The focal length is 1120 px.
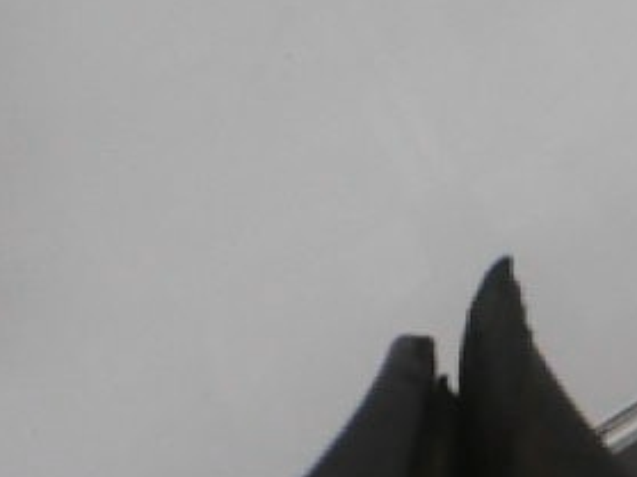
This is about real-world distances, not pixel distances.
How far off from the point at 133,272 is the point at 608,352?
0.642 feet

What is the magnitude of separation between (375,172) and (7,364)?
12.9 centimetres

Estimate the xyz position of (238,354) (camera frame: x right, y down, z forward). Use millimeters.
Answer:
(-27, 39, 392)

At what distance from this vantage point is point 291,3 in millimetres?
347

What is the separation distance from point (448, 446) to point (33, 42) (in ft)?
0.807

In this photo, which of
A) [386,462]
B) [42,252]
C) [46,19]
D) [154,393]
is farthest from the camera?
[154,393]

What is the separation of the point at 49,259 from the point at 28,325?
0.022m

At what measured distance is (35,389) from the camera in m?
0.372

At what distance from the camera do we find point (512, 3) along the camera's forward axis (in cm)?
37.2

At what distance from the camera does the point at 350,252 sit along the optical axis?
0.390 meters

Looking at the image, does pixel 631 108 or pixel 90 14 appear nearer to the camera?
pixel 90 14

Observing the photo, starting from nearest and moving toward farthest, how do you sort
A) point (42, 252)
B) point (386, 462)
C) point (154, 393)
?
point (386, 462)
point (42, 252)
point (154, 393)

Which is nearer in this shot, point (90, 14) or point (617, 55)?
point (90, 14)

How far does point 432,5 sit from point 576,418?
0.279 m

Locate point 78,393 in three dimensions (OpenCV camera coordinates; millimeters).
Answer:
(-75, 49, 378)

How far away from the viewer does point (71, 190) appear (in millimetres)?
350

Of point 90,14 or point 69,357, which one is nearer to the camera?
point 90,14

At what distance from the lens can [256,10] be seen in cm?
34.5

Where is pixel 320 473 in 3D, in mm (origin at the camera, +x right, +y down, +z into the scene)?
(0, 19, 96)

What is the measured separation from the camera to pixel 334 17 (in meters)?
0.353

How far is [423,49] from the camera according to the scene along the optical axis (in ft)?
1.207

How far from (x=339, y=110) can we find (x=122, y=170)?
71 mm

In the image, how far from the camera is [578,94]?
39.4 cm
